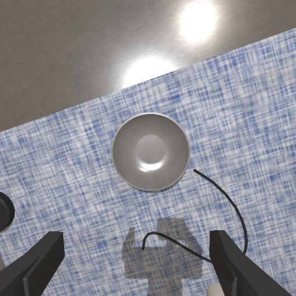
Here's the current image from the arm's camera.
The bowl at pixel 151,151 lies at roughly 44 centimetres from the camera.
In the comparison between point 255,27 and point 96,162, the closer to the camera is point 96,162.
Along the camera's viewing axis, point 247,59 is 41 centimetres out.
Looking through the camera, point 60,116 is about 44 centimetres away.
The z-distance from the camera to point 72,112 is 44 centimetres.
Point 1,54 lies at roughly 108 centimetres from the camera.
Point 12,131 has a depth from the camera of 45 centimetres.
